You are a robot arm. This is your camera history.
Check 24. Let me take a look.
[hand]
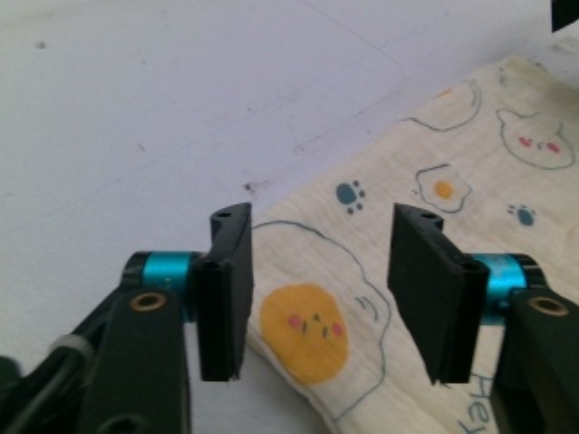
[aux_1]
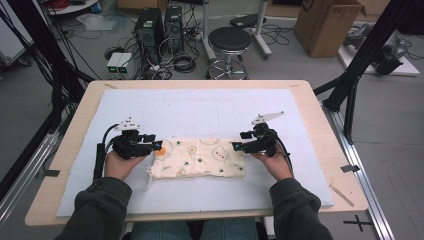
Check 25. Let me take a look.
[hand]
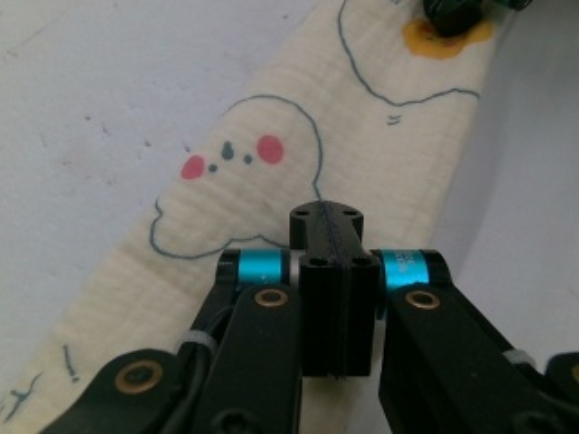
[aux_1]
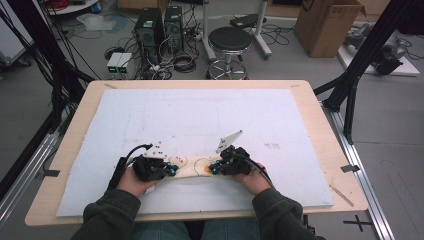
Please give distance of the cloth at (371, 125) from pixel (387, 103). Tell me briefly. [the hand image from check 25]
Approximately 13 mm.
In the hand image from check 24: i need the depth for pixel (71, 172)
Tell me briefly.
Approximately 176 mm.
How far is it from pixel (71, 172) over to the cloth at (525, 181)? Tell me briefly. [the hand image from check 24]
roughly 246 mm
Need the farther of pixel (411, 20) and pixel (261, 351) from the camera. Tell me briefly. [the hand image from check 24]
pixel (411, 20)
